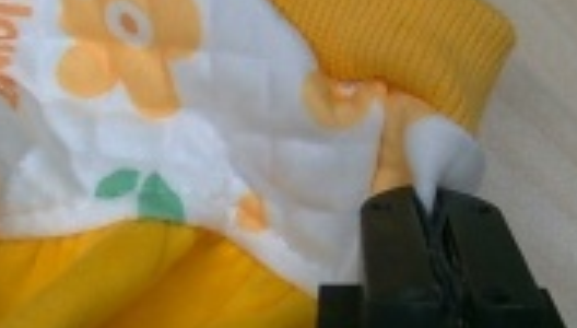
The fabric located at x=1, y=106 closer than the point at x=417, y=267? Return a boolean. False
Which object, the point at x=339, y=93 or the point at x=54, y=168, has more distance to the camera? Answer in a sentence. It's the point at x=54, y=168.
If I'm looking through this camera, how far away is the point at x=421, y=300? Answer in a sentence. The camera is 2.9 inches from the point at x=421, y=300.
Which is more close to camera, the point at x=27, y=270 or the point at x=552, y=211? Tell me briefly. The point at x=27, y=270, it seems.
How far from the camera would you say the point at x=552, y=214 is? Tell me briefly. About 5.3 inches from the camera.
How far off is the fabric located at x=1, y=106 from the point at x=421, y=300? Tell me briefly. approx 2.6 inches
